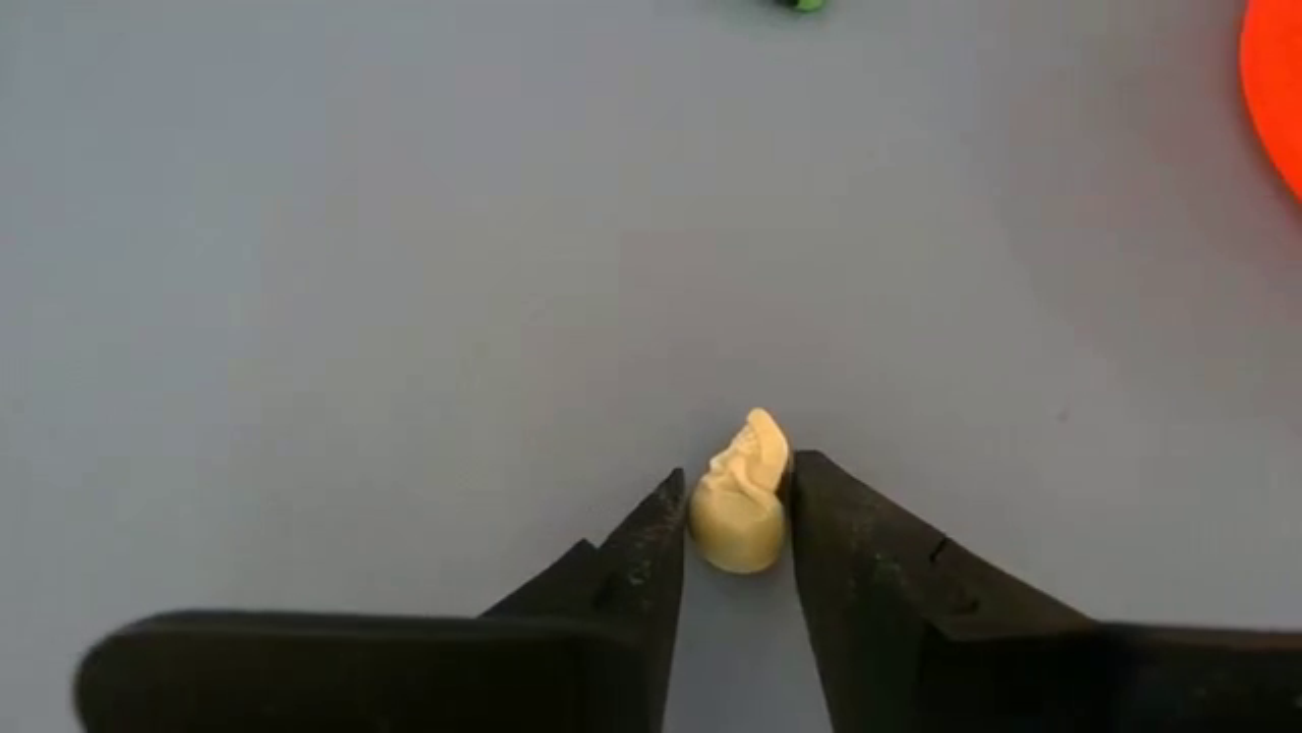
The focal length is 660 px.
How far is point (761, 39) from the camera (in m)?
0.132
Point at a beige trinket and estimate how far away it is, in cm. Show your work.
Location: (741, 505)
Endpoints: (735, 573), (743, 424)
Span in the image = sqrt((743 - 735)^2 + (573 - 424)^2) = 149 px
Physical span: about 2.3 cm
Distance from the camera = focal length * physical span / span in the image = 660 * 2.3 / 149 = 10.2 cm
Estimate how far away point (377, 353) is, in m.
0.115
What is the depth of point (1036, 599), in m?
0.062
